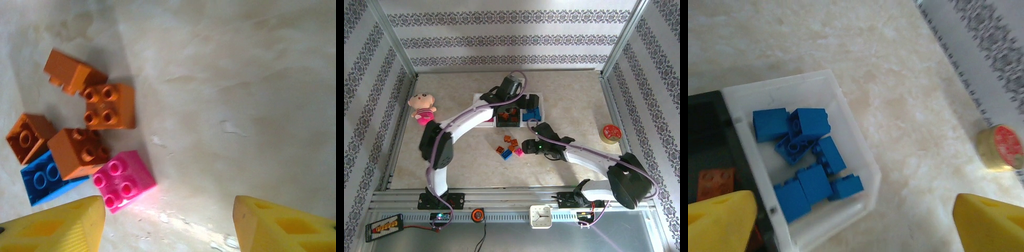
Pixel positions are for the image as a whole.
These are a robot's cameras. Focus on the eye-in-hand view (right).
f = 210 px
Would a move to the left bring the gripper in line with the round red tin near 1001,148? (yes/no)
No

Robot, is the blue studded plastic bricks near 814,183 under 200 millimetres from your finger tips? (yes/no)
Yes

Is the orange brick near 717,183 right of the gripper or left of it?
Left

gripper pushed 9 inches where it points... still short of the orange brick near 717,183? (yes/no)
No

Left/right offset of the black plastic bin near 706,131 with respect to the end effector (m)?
0.167 metres left

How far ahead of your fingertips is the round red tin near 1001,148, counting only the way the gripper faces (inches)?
11.1 inches

